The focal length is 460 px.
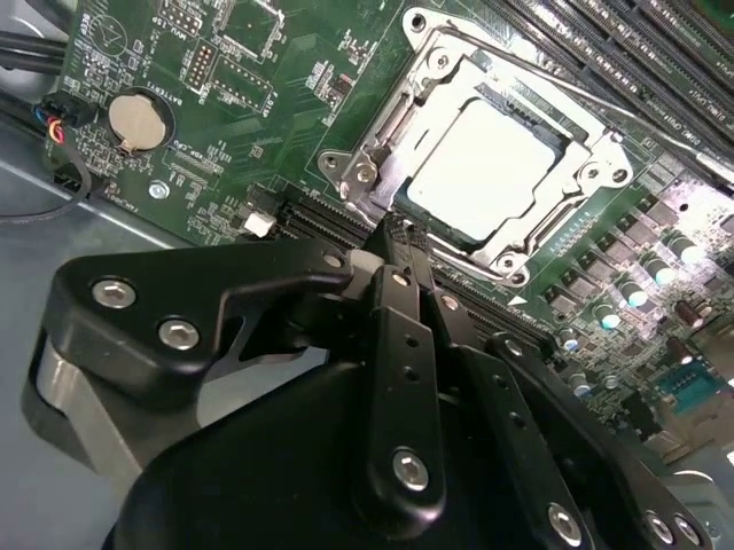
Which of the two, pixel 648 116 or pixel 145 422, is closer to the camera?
pixel 145 422

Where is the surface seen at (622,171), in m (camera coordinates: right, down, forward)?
(0.097, -0.038, 0.170)

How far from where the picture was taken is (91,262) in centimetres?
7.4

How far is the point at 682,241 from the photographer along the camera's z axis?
181 millimetres

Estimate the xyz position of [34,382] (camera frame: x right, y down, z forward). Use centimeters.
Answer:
(-5.6, 1.8, 7.6)

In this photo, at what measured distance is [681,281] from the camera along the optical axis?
195mm

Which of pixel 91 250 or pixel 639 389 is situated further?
pixel 639 389

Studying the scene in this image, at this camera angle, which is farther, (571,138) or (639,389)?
(639,389)

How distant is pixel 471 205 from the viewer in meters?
0.171

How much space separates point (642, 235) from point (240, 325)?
0.160 metres

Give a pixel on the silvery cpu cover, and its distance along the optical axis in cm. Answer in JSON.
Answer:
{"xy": [587, 172], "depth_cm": 16.5}

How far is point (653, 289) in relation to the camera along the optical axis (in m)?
0.198

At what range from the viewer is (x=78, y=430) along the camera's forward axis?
7.1 centimetres

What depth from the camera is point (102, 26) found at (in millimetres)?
149

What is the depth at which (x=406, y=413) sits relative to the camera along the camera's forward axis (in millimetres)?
72

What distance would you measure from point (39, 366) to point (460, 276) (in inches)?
6.15

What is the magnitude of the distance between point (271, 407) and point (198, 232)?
13.7 cm

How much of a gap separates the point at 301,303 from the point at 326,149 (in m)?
0.083

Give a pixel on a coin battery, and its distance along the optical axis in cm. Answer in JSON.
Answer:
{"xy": [139, 118], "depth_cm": 15.9}
